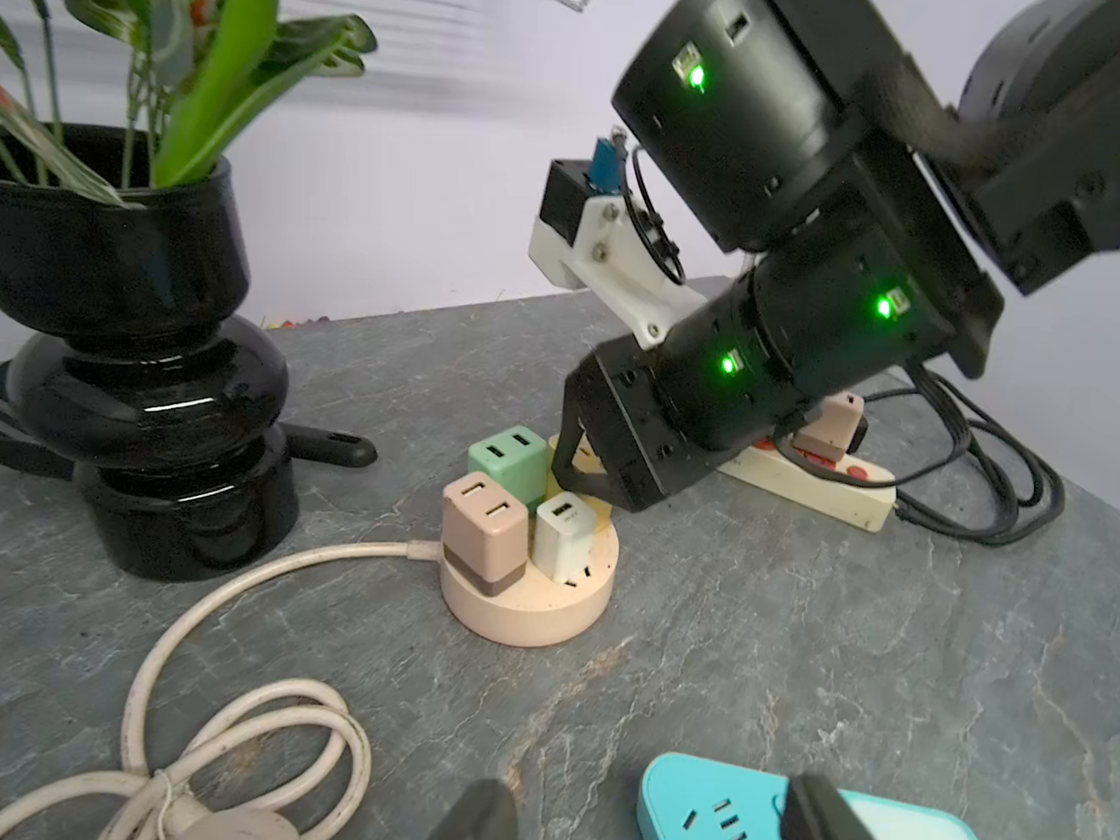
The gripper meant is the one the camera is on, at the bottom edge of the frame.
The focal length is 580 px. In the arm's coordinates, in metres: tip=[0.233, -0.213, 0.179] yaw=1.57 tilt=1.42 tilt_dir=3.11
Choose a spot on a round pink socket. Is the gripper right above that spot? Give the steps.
Round pink socket: at (531, 616)
Where the gripper would land: below the image
Offset right in the image: about -0.029 m
Offset up in the image: about 0.154 m
Image right, in the arm's axes = (cos(yaw), sin(yaw)) = (cos(1.57), sin(1.57)) = (0.001, 1.000)
Image up, in the arm's axes = (-sin(yaw), cos(yaw)) = (-1.000, 0.001)
Move = offset right * image right + offset up * image up = -0.029 * (0.001, 1.000) + 0.154 * (-1.000, 0.001) = (-0.154, -0.029) m
New position = tip + move = (0.233, -0.213) + (-0.154, -0.029) = (0.079, -0.242) m
Distance to move = sqrt((-0.154)^2 + (-0.029)^2) = 0.157 m
Lined up (within 0.02 m)? 0.157 >= 0.02, so no
